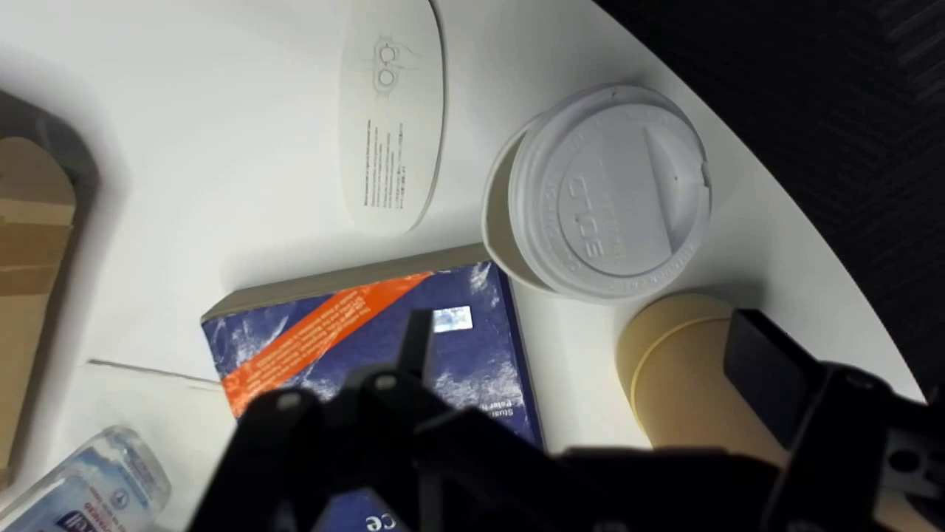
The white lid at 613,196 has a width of 3.3 in.
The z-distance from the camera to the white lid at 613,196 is 8.4 in.
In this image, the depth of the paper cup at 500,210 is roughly 9.2 in.
